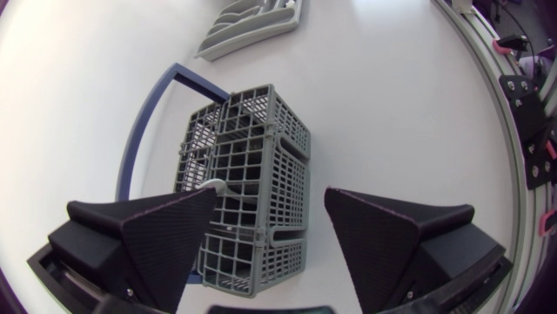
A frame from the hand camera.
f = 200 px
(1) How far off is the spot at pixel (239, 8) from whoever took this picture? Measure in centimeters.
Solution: That's 62.9 centimeters.
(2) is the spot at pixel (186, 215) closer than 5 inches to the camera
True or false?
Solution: True
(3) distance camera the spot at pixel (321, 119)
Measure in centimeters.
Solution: Roughly 30.2 centimeters from the viewpoint.
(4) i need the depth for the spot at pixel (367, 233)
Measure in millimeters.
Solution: Around 63 millimeters.
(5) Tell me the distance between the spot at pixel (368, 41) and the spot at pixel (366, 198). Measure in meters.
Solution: Roughly 0.349 meters.
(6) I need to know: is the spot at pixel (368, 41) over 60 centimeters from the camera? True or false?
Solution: False
